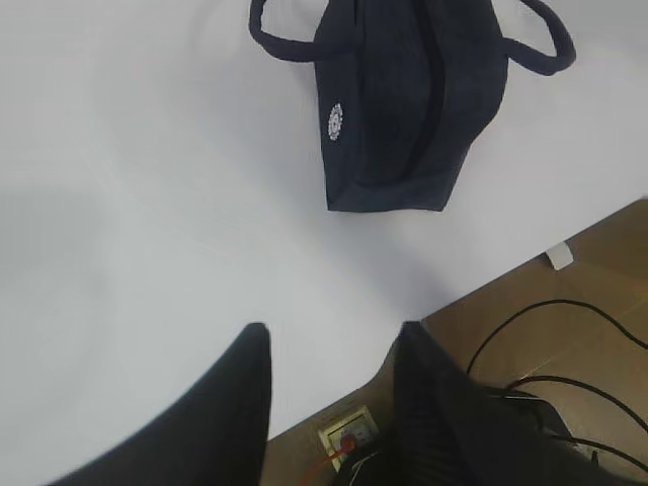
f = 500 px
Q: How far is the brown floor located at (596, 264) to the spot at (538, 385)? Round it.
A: ~38 centimetres
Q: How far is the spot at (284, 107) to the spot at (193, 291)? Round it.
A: ~23 centimetres
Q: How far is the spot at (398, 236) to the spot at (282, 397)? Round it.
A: ~20 centimetres
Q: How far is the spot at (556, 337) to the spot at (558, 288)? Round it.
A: ~14 centimetres
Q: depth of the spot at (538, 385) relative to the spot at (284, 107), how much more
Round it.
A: ~68 centimetres
